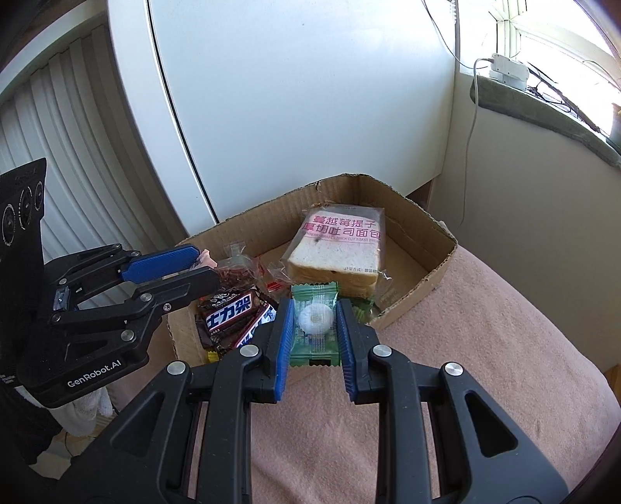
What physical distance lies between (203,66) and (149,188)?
0.231 m

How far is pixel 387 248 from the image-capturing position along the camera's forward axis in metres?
0.277

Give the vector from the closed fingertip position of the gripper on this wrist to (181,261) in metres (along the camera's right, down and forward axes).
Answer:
(-0.094, -0.024, 0.024)

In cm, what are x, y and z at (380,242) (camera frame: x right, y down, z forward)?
(6.4, -0.2, 21.7)

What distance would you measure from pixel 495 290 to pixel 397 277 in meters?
0.125

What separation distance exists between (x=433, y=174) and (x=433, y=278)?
0.531 m

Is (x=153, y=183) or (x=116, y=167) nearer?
(x=116, y=167)

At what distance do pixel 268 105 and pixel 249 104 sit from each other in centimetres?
2.5

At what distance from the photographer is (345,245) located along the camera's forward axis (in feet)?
0.700

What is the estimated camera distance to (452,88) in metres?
0.432

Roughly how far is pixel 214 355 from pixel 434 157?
64.5 centimetres

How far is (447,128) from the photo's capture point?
513mm

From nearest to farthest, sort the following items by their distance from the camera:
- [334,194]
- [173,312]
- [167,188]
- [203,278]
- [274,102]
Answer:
1. [203,278]
2. [173,312]
3. [167,188]
4. [274,102]
5. [334,194]

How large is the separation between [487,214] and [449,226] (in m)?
0.152

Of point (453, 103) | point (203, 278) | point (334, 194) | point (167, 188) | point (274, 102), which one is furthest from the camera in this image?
point (453, 103)

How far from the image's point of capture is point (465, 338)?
0.187 meters

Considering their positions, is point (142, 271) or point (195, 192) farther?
point (195, 192)

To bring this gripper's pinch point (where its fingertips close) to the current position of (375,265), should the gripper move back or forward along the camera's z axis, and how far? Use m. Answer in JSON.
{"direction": "forward", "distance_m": 0.065}

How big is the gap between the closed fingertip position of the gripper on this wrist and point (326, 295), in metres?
0.012

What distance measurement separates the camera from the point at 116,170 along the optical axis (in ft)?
0.868

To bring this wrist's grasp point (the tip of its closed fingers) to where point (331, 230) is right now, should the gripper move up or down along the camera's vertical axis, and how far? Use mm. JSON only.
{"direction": "up", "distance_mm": 50}

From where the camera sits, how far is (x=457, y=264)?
24.9 cm

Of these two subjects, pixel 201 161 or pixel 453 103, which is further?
pixel 453 103

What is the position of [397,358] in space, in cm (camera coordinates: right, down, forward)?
(3.0, 3.9, 7.2)

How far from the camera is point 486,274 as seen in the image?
230 mm

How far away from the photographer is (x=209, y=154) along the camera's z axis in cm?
23.9

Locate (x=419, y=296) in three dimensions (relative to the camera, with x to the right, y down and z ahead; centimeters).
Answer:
(9.8, 4.7, 20.0)
